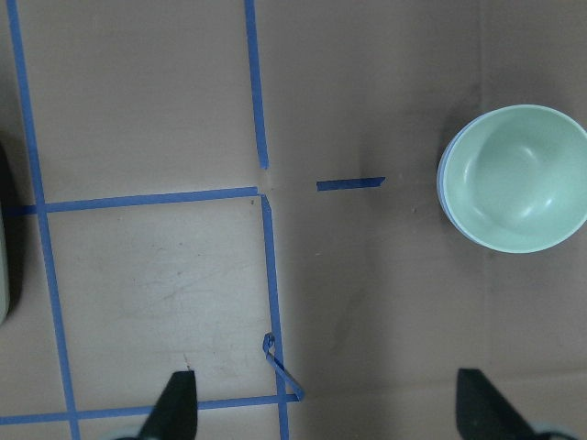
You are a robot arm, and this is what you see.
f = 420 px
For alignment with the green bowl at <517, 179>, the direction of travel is right.
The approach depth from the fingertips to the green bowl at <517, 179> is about 0.295 meters.
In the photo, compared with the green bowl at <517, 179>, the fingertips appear lower.
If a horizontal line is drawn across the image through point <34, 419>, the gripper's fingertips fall above it.
